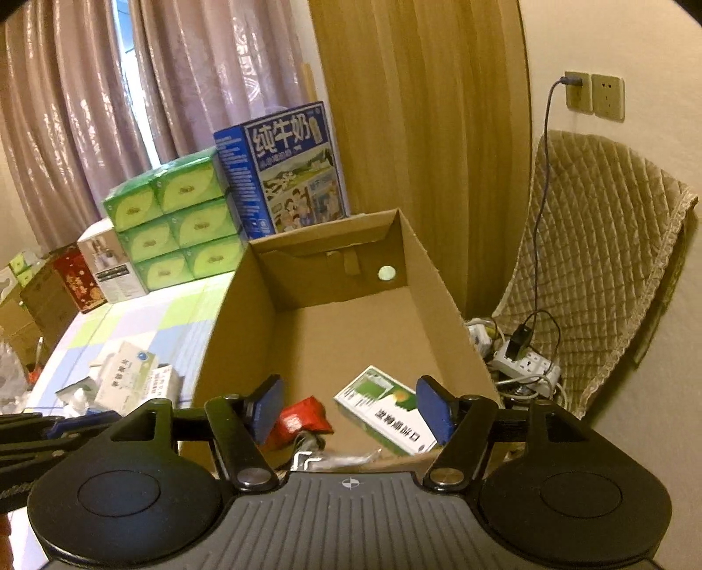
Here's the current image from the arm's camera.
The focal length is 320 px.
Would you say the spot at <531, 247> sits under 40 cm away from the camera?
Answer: No
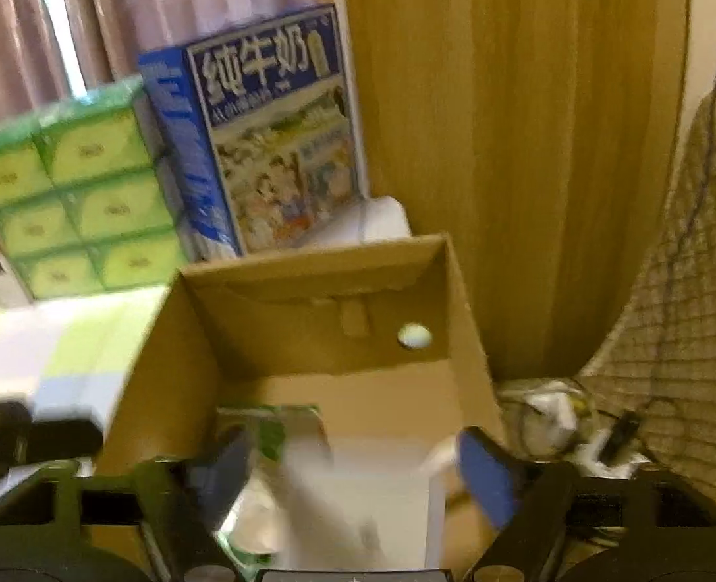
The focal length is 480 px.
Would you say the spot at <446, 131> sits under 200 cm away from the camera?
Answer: Yes
